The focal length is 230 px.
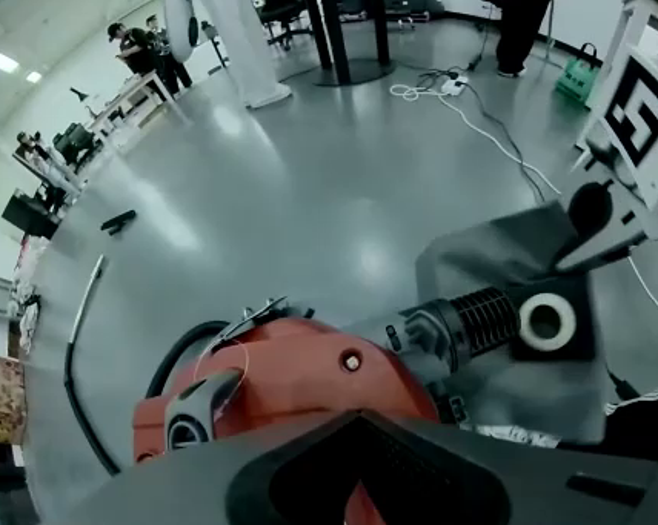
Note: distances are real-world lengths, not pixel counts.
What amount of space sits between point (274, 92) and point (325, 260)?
1.274m

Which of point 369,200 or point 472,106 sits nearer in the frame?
point 369,200

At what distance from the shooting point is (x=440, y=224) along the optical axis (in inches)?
24.57

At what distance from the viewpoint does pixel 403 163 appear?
78.4cm

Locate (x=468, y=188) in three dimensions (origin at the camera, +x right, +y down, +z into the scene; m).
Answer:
(0.434, -0.252, 0.663)

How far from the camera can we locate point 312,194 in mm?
816

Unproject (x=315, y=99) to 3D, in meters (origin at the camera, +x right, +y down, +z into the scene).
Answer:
(-0.092, -0.931, 1.227)

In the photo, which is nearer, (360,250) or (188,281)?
(360,250)

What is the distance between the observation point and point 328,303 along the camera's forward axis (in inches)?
23.64

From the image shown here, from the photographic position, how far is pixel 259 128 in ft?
3.957

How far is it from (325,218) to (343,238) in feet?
0.342

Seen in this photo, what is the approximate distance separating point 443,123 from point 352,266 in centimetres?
76.0

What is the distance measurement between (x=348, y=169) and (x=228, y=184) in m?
0.529

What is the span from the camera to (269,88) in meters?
1.315

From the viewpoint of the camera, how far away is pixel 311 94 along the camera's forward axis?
128.3 centimetres

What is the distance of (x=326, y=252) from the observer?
68.0 cm

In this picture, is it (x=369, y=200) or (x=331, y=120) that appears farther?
(x=331, y=120)
